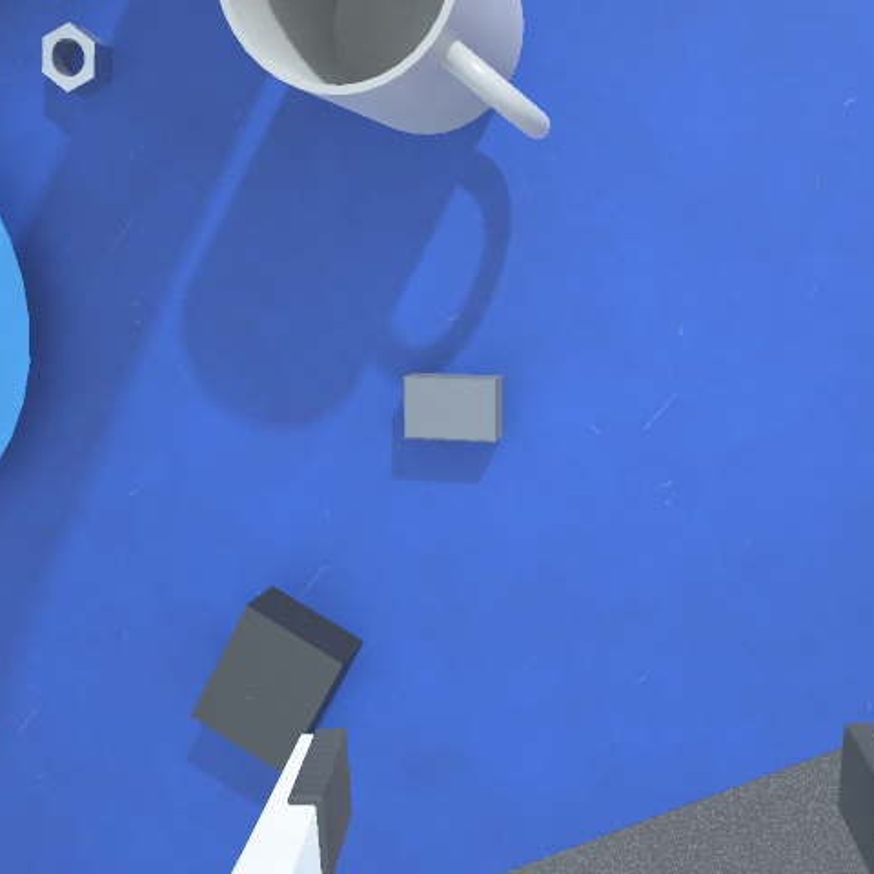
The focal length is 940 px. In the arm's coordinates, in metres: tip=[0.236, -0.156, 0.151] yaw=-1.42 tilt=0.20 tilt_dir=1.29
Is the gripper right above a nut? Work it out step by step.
Nut: at (62, 55)
Going straight down, the gripper lands at: (660, 478)
Gap right in the picture ≈ -0.272 m
Gap up in the picture ≈ 0.192 m
Picture right, in the arm's axes = (cos(yaw), sin(yaw)) = (cos(-1.42), sin(-1.42)) = (0.150, -0.989)
Picture up, in the arm's axes = (-sin(yaw), cos(yaw)) = (0.989, 0.150)
Move = gap right × picture right + gap up × picture up = -0.272 × (0.150, -0.989) + 0.192 × (0.989, 0.150) = (0.149, 0.298) m
Target = tip + move = (0.236, -0.156) + (0.149, 0.298) = (0.385, 0.142) m
Length of the move = √(0.149² + 0.298²) = 0.333 m
Lined up (within 0.02 m)? 0.333 ≥ 0.02, so no
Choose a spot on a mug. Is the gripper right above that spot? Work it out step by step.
Mug: at (381, 44)
Going straight down, the gripper lands at: (660, 478)
Gap right in the picture ≈ -0.121 m
Gap up in the picture ≈ 0.189 m
Picture right, in the arm's axes = (cos(yaw), sin(yaw)) = (cos(-1.42), sin(-1.42)) = (0.150, -0.989)
Picture up, in the arm's axes = (-sin(yaw), cos(yaw)) = (0.989, 0.150)
Move = gap right × picture right + gap up × picture up = -0.121 × (0.150, -0.989) + 0.189 × (0.989, 0.150) = (0.169, 0.148) m
Target = tip + move = (0.236, -0.156) + (0.169, 0.148) = (0.405, -0.008) m
Length of the move = √(0.169² + 0.148²) = 0.225 m
Lined up (within 0.02 m)? 0.225 ≥ 0.02, so no
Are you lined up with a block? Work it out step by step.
Block: at (454, 406)
Going straight down, the gripper lands at: (660, 478)
Gap right in the picture ≈ -0.090 m
Gap up in the picture ≈ 0.034 m
Picture right, in the arm's axes = (cos(yaw), sin(yaw)) = (cos(-1.42), sin(-1.42)) = (0.150, -0.989)
Picture up, in the arm's axes = (-sin(yaw), cos(yaw)) = (0.989, 0.150)
Move = gap right × picture right + gap up × picture up = -0.090 × (0.150, -0.989) + 0.034 × (0.989, 0.150) = (0.020, 0.094) m
Target = tip + move = (0.236, -0.156) + (0.020, 0.094) = (0.256, -0.062) m
Length of the move = √(0.020² + 0.094²) = 0.096 m
Lined up (within 0.02 m)? 0.096 ≥ 0.02, so no
